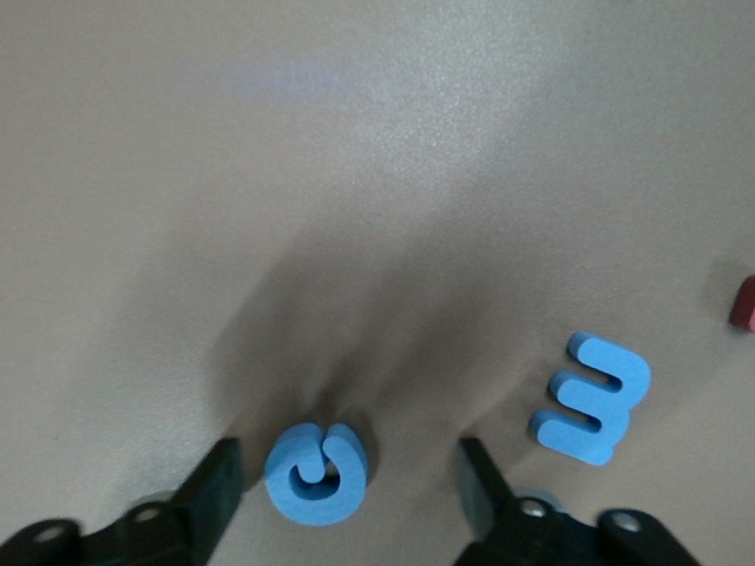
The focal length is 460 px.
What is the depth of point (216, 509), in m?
0.13
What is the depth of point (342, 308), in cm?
13.8
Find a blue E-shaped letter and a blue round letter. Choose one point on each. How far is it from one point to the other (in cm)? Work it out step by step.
Blue E-shaped letter: at (592, 399), depth ≈ 13.4 cm
Blue round letter: at (316, 474), depth ≈ 13.6 cm
Difference across the image ≈ 8.5 cm
Depth difference = 13.6 − 13.4 = 0.2 cm
Straight-line distance = √(difference across the image² + depth difference²) = √(8.5² + 0.2²) = 8.5 cm
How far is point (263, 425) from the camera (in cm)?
14.4
